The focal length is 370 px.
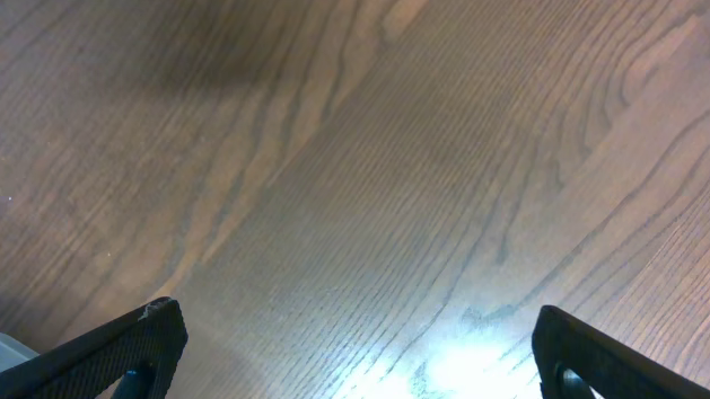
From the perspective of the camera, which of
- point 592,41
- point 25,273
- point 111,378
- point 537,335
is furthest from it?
point 592,41

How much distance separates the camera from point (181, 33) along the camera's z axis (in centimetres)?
27.5

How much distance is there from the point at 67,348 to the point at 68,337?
0.27 m

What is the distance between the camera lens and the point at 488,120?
0.29 meters

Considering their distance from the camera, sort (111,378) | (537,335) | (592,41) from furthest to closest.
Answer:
(592,41), (537,335), (111,378)

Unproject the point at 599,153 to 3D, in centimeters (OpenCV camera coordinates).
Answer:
(20.2, -3.8, 30.0)

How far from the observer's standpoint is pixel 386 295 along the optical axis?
0.939 feet

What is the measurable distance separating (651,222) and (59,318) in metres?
0.47

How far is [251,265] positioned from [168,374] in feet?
0.63

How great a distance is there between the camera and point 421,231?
0.947ft

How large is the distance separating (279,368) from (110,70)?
259 millimetres

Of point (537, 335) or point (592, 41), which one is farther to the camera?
point (592, 41)

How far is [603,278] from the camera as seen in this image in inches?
11.84

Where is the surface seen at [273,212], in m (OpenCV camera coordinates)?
(-0.062, 0.010, 0.280)

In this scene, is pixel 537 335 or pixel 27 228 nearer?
pixel 537 335

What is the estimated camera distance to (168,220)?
274 mm

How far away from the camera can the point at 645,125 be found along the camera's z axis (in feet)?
1.00

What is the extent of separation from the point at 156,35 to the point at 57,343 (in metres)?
0.24

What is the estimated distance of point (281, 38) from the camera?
280 mm

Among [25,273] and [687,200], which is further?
[687,200]

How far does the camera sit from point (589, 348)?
2.84 inches

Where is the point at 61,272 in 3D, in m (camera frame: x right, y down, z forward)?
(-0.218, 0.054, 0.269)

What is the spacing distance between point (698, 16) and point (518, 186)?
0.21 m
